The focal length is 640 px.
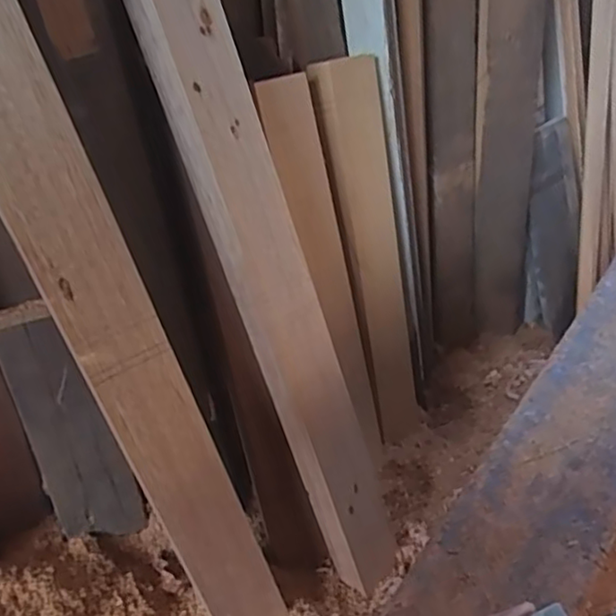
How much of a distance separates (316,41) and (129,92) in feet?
1.536

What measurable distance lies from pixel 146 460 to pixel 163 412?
7.2 cm

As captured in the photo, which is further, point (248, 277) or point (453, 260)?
point (453, 260)

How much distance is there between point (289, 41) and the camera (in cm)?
114.5

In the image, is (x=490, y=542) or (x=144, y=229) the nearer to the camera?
(x=490, y=542)

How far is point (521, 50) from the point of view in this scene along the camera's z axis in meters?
1.321

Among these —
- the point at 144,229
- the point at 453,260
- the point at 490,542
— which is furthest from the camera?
the point at 453,260

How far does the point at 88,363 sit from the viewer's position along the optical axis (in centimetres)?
73.8

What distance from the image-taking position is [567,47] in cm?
140.3

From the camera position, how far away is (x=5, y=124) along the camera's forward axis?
665 mm

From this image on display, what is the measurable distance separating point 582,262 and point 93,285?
1207 mm

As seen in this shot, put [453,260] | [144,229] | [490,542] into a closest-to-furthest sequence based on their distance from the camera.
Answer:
1. [490,542]
2. [144,229]
3. [453,260]

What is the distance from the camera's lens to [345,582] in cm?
100.0

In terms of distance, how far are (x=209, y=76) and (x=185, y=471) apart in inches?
19.69

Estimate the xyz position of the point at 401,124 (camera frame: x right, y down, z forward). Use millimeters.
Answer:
(175, -327, 1240)

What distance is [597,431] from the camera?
0.809 m

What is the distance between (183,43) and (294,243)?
279mm

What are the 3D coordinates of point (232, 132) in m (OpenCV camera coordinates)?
(-0.098, -0.218, 0.871)

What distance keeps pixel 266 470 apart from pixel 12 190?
610 mm

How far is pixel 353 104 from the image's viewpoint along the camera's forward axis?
1.144 m

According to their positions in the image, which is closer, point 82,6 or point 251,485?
point 82,6

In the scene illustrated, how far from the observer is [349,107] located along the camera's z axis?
114.3 centimetres

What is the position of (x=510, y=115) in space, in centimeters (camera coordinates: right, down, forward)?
(41.6, -37.9, 135.7)
